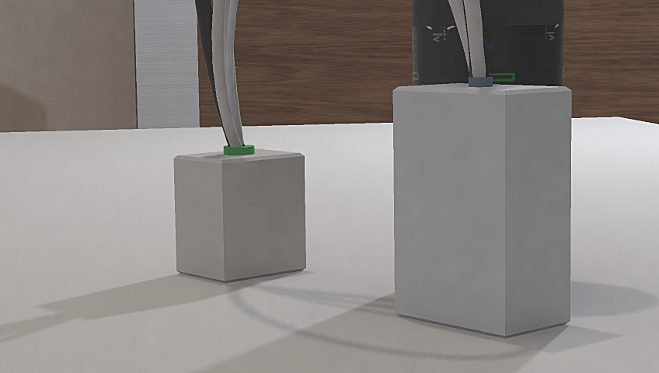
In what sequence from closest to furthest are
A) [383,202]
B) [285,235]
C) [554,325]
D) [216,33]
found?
1. [554,325]
2. [216,33]
3. [285,235]
4. [383,202]

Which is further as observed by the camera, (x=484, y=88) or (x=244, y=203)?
(x=244, y=203)

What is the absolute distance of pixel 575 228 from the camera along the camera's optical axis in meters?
1.084

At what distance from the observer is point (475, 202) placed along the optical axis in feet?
2.357

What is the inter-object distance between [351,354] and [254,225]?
0.708ft

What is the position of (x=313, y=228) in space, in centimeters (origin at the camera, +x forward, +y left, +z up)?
(109.9, 1.2, -3.3)

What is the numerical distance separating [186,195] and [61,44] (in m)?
3.228

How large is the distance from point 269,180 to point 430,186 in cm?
17.3

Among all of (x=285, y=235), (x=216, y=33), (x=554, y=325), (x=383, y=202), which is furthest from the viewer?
(x=383, y=202)

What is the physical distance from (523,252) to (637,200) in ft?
1.806

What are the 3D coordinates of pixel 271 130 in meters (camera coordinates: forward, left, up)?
(2.096, 0.085, 0.083)

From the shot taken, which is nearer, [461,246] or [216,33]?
[461,246]

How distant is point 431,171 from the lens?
2.428 feet

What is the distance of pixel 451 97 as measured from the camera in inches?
28.53

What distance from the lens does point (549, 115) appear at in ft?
2.362

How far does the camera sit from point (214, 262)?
879 mm

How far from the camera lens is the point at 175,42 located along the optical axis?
3179mm

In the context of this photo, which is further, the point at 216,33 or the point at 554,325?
the point at 216,33

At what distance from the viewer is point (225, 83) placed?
0.857 metres

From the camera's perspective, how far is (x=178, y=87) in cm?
319.1

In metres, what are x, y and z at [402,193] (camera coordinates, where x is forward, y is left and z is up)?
(0.758, -0.039, -0.004)

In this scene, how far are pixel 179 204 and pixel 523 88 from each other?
272 mm

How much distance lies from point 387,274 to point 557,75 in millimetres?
173
